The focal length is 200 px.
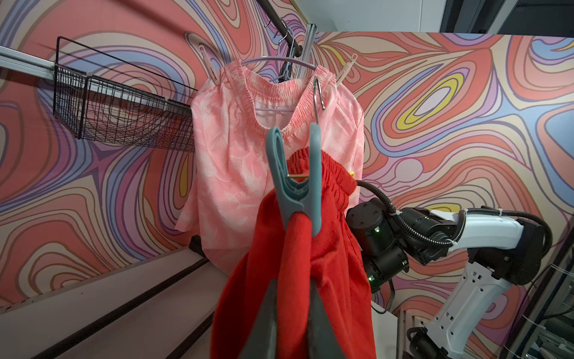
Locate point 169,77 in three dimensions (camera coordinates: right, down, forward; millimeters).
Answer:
(-324, -254, 547)

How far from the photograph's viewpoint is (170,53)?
0.532 metres

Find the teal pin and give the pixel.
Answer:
[314, 173]

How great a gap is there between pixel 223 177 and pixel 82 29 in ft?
1.257

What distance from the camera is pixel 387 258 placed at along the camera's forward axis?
13.07 inches

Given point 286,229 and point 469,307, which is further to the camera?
point 469,307

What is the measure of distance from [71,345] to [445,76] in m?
1.168

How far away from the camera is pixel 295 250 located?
81 millimetres

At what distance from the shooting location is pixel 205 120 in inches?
17.26

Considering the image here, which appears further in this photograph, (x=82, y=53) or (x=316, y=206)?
(x=82, y=53)

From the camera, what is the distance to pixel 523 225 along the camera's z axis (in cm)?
39.3

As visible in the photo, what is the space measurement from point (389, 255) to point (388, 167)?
1.721ft

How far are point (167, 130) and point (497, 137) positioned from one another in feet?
3.315

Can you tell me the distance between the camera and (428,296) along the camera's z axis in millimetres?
730

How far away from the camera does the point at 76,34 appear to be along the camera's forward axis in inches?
15.38

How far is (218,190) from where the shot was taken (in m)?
0.426

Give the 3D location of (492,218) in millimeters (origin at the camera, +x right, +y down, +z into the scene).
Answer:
(395, 76, 387)

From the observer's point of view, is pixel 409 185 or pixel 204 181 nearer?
pixel 204 181
